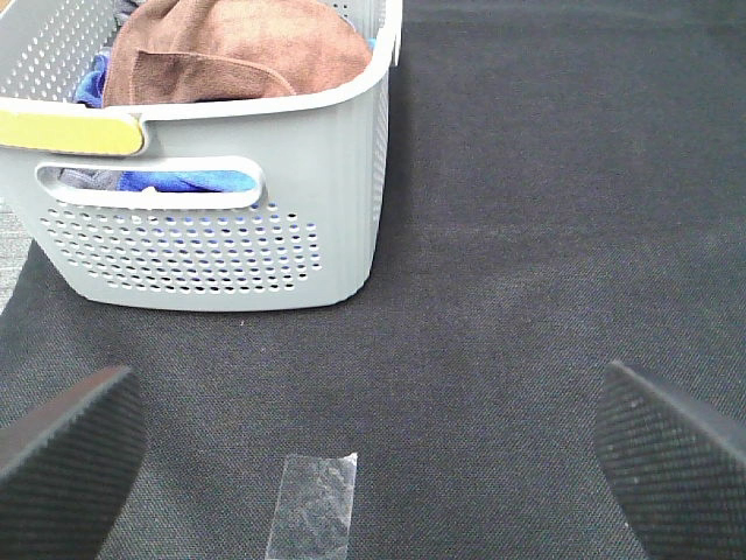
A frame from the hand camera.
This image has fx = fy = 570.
> In what sideways direction, relative to this photo, does the blue cloth at (x=192, y=180) have to be moved to line up with the gripper?
A: right
B: left
A
> which object is farther from the fingertips, the brown towel at (x=227, y=47) or the grey perforated basket at (x=233, y=252)? select one please.
A: the grey perforated basket
B: the brown towel
B
> Would the fingertips undershoot the blue cloth at (x=192, y=180) if the gripper advanced 400 millimeters?
A: No
B: Yes
A
